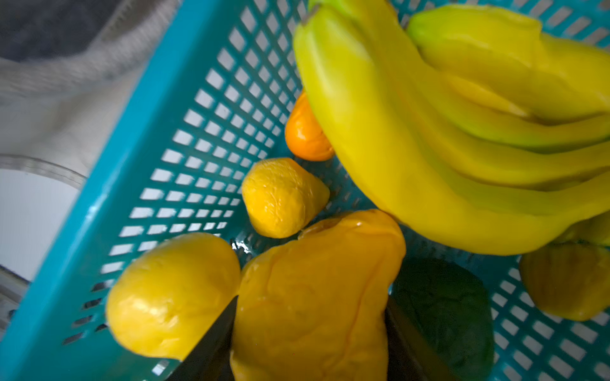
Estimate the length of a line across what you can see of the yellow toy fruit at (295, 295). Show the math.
True size ≈ 5.2 cm
Opposite edges: (239, 295), (387, 295)
Size in the image = 387 - 239 = 148 px
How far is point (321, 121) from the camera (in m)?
0.087
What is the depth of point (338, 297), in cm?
7.0
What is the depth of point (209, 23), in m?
0.091
